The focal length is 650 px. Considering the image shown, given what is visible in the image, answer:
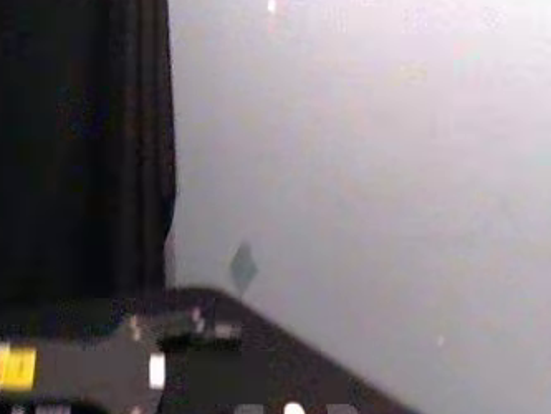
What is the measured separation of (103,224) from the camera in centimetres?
101.6

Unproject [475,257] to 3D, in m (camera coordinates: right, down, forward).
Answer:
(0.163, 0.041, 0.533)

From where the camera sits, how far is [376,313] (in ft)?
2.106

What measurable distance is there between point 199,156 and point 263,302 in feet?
0.788

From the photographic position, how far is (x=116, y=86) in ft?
3.170

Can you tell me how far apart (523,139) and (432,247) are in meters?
0.130

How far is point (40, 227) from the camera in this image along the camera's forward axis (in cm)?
97.6

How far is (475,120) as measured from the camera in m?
0.522

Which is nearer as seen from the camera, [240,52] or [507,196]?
[507,196]

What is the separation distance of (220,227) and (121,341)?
52.1 centimetres

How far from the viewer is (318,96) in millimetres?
688

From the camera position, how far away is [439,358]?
0.576m

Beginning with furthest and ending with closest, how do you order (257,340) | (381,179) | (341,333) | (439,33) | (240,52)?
(240,52), (257,340), (341,333), (381,179), (439,33)

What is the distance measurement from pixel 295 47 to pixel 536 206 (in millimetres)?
336

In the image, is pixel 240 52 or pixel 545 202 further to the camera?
pixel 240 52

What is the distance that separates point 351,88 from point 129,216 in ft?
1.543

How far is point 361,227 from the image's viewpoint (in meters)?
0.650

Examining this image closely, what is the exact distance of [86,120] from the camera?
98.1 cm

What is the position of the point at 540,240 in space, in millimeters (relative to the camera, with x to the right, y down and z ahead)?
(195, 25, 482)

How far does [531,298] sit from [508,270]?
0.091ft

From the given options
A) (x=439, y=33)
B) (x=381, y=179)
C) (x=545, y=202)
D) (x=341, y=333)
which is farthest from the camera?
(x=341, y=333)

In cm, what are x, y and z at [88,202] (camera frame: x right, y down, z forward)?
(-29.0, -0.6, 100.7)

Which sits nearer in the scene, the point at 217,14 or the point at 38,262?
the point at 217,14
